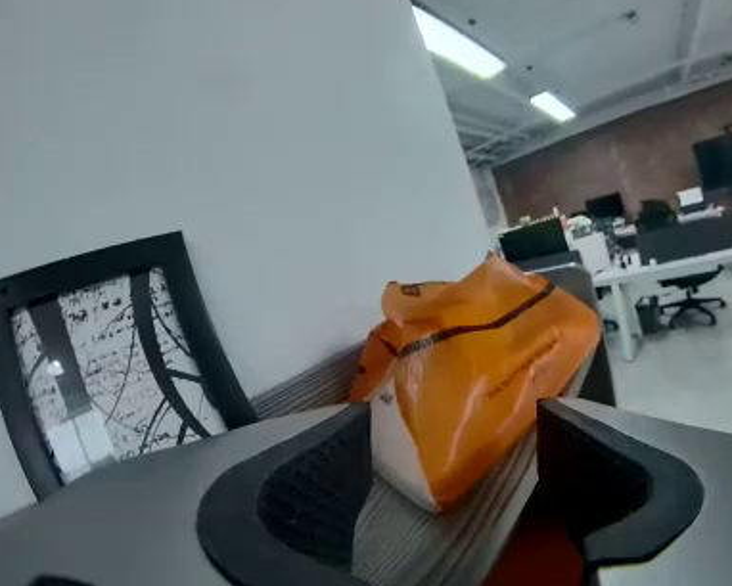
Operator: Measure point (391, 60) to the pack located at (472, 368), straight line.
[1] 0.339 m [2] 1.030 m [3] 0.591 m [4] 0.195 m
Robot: 1
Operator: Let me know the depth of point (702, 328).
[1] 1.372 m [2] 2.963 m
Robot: 1
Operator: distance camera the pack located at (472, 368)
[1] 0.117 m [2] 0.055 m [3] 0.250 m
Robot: 1
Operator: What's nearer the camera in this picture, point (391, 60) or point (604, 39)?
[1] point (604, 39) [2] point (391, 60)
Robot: 2
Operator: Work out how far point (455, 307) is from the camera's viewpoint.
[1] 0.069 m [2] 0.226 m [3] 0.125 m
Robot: 3
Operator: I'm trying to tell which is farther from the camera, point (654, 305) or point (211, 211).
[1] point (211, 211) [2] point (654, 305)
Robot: 2
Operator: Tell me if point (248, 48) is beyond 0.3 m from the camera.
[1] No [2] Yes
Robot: 1
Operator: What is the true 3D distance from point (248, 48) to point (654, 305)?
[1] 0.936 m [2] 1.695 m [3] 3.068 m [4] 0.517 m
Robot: 3
